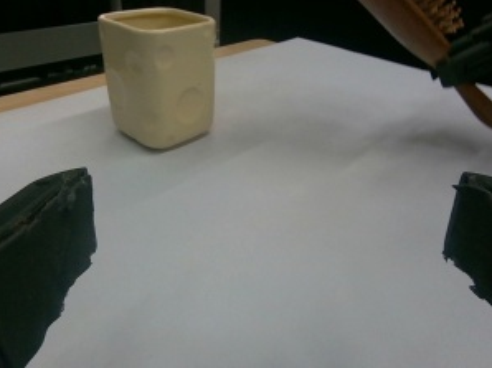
Suppose a camera move to centre the cup is too large. Which side of centre will the cup end up on, right or left?
right
Stitching this image onto the left end of a panorama, would the cup sit nearer the stitch line than the far edge?
no
